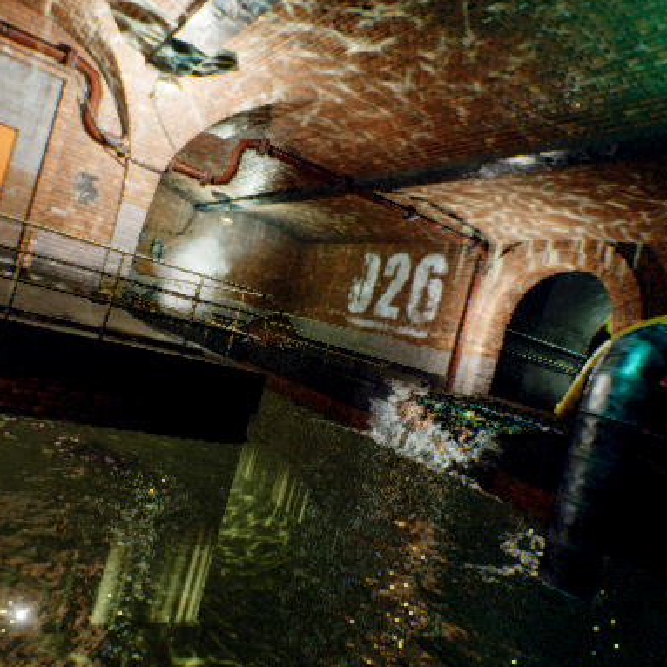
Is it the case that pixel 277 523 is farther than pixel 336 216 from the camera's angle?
No

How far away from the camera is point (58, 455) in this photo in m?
7.64

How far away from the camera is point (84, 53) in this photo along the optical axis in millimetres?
9055

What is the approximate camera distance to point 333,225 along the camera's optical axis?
19.3 meters

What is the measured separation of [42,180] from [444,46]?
21.5ft

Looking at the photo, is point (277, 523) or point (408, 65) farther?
point (277, 523)

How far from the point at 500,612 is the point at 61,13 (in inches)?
490

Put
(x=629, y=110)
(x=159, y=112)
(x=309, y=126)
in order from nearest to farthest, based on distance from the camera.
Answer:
(x=629, y=110)
(x=159, y=112)
(x=309, y=126)

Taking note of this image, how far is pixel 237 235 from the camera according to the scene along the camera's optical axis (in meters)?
21.8

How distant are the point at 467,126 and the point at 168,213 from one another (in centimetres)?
1402

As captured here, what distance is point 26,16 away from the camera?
8.51 meters

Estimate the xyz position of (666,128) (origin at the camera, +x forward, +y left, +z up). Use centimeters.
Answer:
(705, -399, 250)

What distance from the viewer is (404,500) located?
12.9 metres

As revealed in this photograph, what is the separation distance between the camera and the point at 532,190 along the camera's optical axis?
11.4 metres

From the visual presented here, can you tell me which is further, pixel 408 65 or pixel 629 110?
pixel 408 65

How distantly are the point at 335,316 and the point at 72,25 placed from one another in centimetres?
1315

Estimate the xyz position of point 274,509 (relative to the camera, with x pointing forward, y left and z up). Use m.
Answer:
(16.27, 1.79, -5.12)

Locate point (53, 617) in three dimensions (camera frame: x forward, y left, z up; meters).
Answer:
(7.91, 4.11, -4.14)

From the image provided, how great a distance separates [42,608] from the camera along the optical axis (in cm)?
781

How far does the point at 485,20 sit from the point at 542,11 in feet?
2.04

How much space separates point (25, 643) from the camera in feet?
24.8

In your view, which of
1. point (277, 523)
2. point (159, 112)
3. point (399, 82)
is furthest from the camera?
point (277, 523)

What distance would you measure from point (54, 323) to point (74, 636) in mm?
4595
